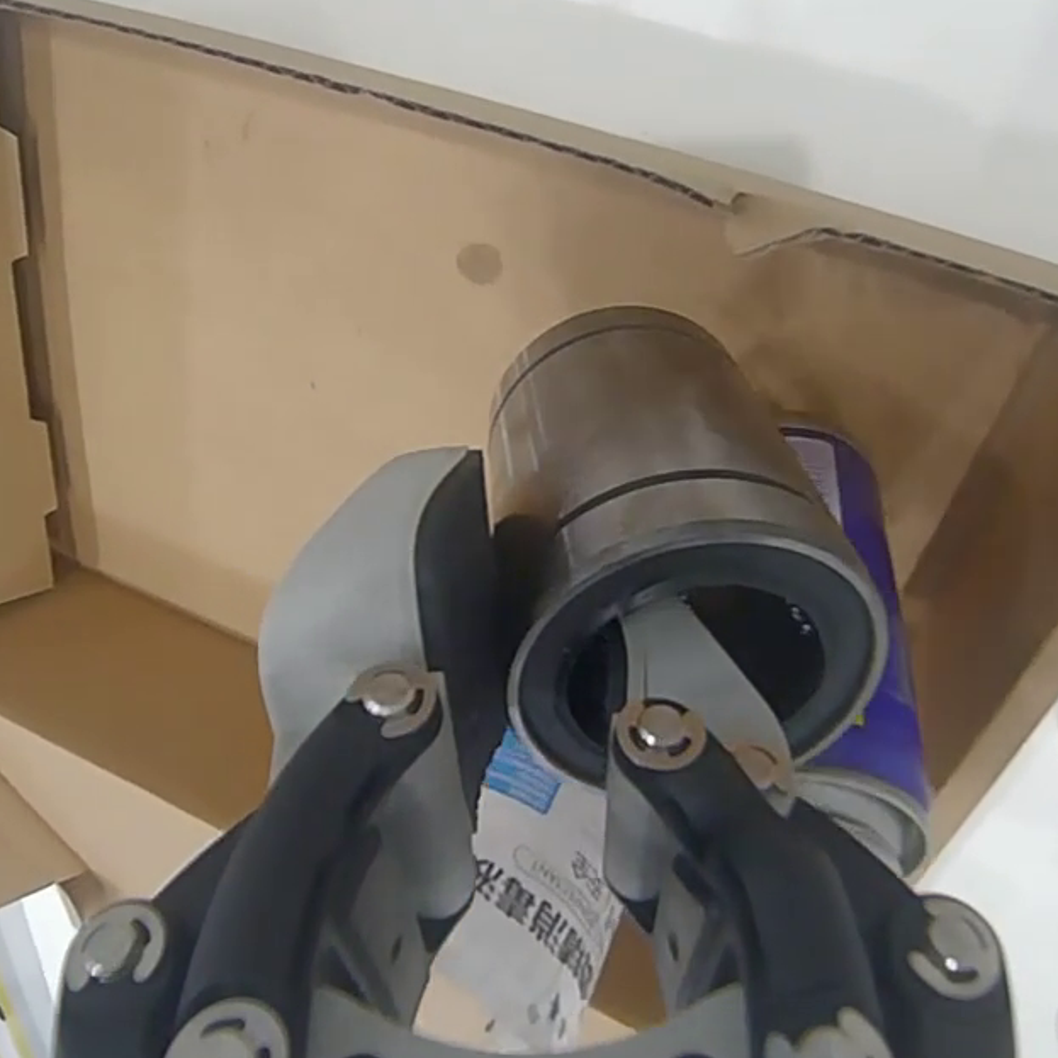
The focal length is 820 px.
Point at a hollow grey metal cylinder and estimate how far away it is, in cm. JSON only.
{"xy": [637, 467], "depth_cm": 11.7}
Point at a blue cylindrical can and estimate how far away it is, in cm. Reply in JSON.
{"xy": [863, 780], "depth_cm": 12.6}
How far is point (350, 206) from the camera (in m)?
0.21
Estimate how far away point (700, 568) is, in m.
0.11
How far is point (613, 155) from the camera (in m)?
0.13
